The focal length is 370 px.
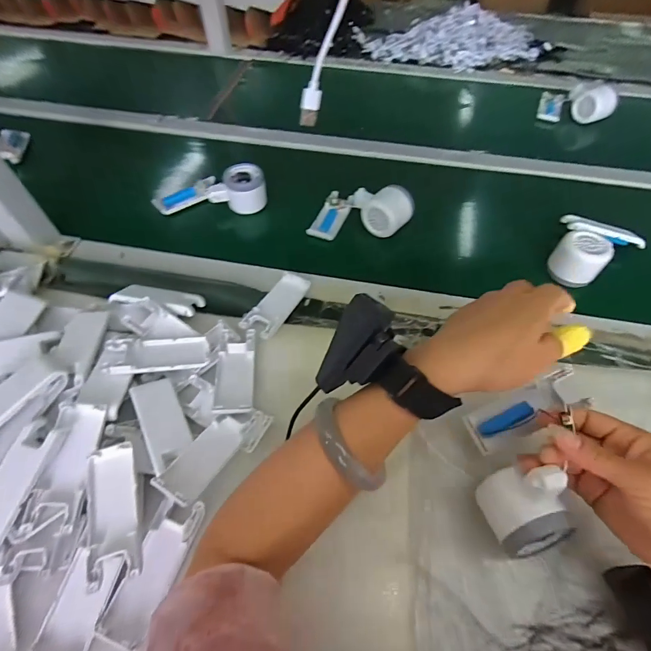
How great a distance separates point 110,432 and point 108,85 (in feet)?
3.695

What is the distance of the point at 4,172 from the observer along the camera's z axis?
44.7 cm

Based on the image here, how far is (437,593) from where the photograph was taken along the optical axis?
0.308 m

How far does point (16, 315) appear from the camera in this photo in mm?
413

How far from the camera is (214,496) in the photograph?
0.331m

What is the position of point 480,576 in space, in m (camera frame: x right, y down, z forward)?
(0.131, 0.212, 0.316)

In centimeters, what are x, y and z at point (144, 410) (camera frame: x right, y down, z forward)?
(-17.3, 8.1, 35.6)

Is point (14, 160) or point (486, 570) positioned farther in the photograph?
point (14, 160)

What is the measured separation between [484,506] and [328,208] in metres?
0.438

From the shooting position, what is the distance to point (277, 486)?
0.943ft

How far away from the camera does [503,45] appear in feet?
2.939

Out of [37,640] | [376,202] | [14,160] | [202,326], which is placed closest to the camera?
[37,640]

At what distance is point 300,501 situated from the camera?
28.9 centimetres

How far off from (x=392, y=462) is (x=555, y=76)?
98.6 centimetres

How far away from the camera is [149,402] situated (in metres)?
0.362

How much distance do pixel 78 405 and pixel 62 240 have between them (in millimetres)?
293

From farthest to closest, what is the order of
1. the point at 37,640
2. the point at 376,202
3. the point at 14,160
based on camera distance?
the point at 14,160 → the point at 376,202 → the point at 37,640

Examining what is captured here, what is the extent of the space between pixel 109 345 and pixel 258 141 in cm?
48.0

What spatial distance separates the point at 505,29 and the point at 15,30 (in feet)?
4.119

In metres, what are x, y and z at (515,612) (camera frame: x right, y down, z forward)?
(0.154, 0.232, 0.303)

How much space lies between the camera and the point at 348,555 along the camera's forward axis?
31.1 cm

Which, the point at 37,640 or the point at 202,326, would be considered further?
the point at 202,326

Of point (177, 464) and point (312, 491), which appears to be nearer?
point (312, 491)
